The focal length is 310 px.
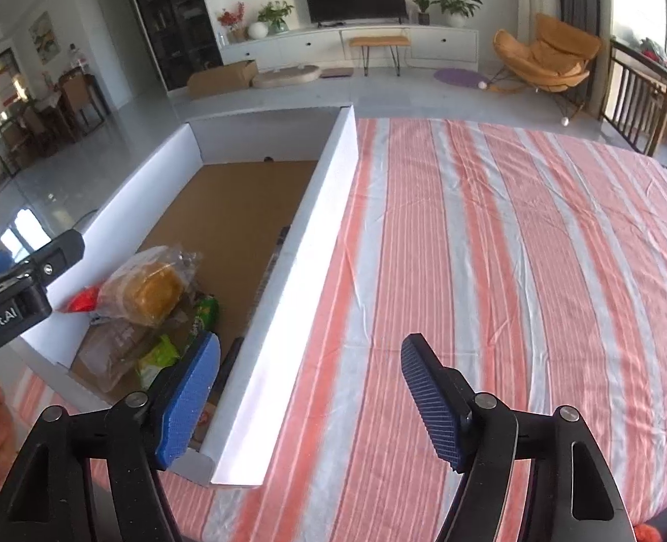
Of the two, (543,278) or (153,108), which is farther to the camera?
(153,108)

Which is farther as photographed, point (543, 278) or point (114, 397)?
point (543, 278)

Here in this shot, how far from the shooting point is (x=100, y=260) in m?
0.350

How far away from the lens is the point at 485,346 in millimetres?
276

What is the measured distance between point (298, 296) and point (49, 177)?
3847mm

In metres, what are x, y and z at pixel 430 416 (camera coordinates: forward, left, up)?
(0.089, -0.032, -0.046)

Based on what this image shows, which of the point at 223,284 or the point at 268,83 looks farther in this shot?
the point at 268,83

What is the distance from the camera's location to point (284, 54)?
2329 mm

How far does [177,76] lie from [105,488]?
3.606m

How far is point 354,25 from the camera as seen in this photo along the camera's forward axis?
2082mm

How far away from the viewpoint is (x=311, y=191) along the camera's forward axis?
11.45 inches

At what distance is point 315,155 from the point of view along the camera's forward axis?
1.606ft

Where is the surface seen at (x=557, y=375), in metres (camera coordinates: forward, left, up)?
(0.241, -0.224, -0.105)

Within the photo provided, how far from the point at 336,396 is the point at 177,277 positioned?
221mm

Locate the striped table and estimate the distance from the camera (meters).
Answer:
(514, 249), 0.344 meters

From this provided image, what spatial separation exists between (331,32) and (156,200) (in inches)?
100.22

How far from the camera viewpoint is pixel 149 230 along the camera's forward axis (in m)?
0.445

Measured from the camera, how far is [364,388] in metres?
0.268
